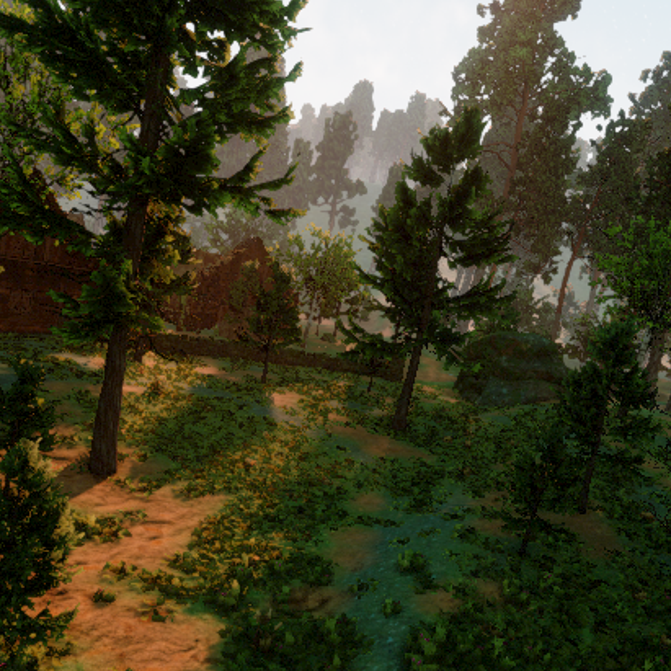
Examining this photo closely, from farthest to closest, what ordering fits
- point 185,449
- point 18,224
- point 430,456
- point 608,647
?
point 430,456 > point 185,449 > point 18,224 > point 608,647

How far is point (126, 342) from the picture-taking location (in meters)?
15.3

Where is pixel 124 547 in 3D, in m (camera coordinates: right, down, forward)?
(-4.93, 5.03, 12.15)

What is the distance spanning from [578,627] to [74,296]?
28.4 metres

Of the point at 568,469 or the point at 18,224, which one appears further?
the point at 18,224

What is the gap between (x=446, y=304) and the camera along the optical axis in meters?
23.7

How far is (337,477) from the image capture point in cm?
1887

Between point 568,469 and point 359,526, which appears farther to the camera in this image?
point 359,526

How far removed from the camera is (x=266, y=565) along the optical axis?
1263 cm

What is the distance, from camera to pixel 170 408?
822 inches

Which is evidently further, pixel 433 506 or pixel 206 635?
pixel 433 506

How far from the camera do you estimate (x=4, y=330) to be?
2682cm

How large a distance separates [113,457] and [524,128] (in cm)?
7921

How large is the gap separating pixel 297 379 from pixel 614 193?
47423 millimetres

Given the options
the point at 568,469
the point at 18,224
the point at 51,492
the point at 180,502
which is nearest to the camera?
the point at 51,492

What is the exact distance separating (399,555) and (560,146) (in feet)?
198

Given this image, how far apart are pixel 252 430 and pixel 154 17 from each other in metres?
14.3

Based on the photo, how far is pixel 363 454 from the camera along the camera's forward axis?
69.3 ft

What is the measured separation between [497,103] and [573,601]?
67.8 meters

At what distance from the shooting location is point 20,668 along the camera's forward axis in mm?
7654

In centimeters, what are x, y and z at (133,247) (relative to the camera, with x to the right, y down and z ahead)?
(-549, -234, 1468)

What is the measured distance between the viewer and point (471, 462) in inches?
831

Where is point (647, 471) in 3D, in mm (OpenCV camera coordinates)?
(12507, 5472, 20109)
